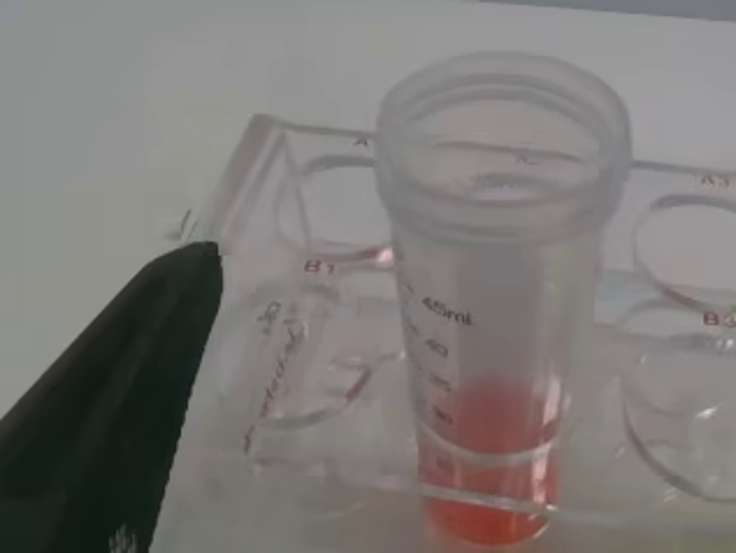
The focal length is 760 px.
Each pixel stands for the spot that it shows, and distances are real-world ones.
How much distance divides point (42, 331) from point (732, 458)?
7.69 inches

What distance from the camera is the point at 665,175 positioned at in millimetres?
250

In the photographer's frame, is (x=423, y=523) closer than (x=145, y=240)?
Yes

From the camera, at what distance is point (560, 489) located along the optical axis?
176 mm

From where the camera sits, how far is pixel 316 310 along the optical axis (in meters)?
0.226

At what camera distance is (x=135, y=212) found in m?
0.262

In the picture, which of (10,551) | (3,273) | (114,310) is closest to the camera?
(10,551)

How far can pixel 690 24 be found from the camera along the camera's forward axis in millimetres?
303

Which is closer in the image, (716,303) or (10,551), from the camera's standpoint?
(10,551)

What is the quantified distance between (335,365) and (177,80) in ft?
0.511

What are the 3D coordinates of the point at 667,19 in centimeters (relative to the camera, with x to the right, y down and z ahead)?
(12.4, -10.6, 30.7)

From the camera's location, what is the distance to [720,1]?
0.975ft

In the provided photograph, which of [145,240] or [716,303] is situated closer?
[716,303]

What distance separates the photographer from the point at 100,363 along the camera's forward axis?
0.094m

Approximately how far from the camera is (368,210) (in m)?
0.252

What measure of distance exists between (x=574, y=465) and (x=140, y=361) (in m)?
0.120

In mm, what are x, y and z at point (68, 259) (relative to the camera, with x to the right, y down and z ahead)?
(-95, -5, 251)

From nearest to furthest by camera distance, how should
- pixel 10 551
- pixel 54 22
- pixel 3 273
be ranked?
pixel 10 551 → pixel 3 273 → pixel 54 22

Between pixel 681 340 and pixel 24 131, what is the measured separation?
0.245 m

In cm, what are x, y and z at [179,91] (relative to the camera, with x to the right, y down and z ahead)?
(-7.2, -7.1, 30.3)

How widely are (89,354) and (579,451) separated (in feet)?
0.413

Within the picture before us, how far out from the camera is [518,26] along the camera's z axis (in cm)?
31.2

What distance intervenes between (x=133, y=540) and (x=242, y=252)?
0.161m
